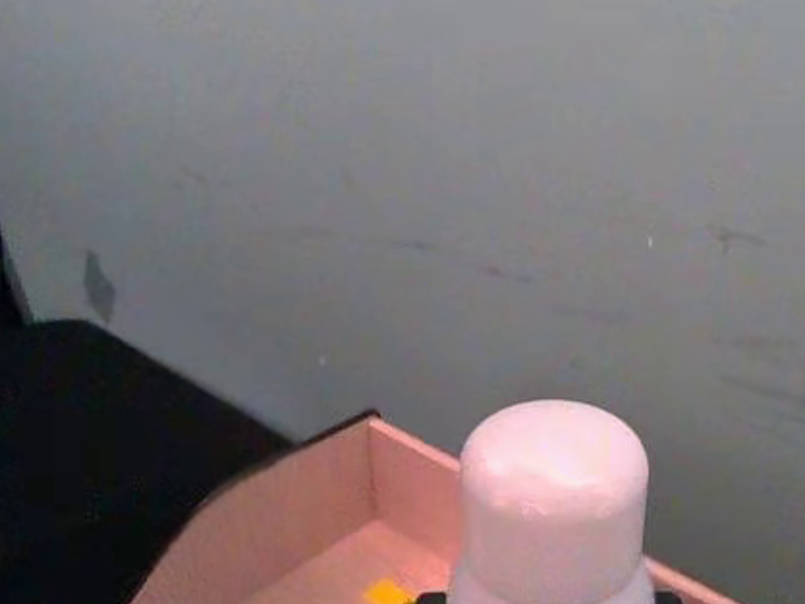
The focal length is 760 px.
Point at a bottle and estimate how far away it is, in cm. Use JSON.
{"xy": [549, 589], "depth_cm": 12.9}
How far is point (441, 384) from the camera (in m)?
0.440
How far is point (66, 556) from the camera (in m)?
0.456
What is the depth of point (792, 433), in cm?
30.6
